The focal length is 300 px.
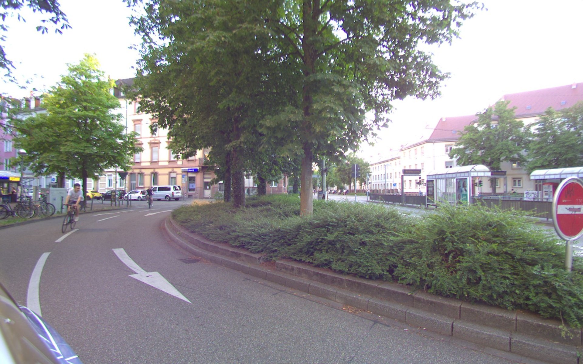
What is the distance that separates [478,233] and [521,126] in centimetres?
5475

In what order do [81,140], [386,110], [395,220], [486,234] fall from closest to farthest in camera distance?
[486,234] → [395,220] → [386,110] → [81,140]

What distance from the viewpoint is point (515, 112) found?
155 ft

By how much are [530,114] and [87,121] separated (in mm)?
59938

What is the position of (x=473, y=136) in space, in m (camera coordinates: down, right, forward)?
(-6.59, 28.50, 46.32)

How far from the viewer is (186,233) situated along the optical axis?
9210mm

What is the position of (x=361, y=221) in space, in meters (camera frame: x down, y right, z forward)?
(0.70, 1.31, 5.32)

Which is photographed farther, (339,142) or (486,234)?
(339,142)

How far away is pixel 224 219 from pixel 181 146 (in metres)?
10.8

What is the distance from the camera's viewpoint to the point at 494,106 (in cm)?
4788

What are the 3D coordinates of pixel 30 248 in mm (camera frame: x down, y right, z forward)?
(1690, -6567, 7769)

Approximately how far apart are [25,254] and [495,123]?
61.7m

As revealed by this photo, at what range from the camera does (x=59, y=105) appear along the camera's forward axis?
68.8 ft

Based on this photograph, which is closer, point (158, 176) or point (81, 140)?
point (81, 140)

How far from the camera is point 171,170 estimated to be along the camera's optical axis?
4419 cm

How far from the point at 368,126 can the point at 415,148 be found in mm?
57457

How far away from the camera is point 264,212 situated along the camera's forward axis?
11.9 m

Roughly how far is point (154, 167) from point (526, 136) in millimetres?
55486

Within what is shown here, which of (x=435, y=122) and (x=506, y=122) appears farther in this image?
(x=435, y=122)

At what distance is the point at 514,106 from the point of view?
47.3 m

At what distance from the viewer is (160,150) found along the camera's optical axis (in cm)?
4495

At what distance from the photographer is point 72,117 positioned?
19863mm

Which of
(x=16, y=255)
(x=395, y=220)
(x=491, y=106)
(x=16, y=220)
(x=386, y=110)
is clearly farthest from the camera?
(x=491, y=106)
